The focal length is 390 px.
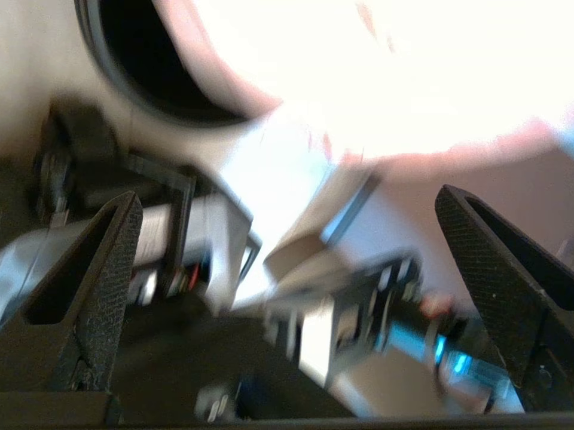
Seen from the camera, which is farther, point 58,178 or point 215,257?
point 215,257

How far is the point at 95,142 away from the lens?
467 mm

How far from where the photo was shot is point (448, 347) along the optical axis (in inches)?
19.97

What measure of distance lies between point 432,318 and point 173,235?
358 millimetres

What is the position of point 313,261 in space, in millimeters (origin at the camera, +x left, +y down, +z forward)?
(-84, 154, 1300)

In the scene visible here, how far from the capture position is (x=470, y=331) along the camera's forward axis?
0.511 m

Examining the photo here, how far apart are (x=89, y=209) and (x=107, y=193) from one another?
0.082 feet

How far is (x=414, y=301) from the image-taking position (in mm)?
556

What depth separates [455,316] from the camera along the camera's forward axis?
0.537 m

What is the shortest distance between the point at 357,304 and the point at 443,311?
115mm

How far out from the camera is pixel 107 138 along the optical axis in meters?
0.483

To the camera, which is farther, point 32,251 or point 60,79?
point 60,79

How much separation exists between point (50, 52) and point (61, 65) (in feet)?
0.072

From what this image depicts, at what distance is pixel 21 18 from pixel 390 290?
22.72 inches

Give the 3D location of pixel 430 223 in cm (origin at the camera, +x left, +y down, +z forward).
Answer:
(-42.9, 2.4, 120.3)

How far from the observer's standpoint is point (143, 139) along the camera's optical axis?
25.44 inches

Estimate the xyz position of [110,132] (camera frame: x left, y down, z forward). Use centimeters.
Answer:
(23.2, -10.9, 49.3)

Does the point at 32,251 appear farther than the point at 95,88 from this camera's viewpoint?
No

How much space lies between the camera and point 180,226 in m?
0.438

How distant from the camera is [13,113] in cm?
48.8

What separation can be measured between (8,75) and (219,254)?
0.351 meters
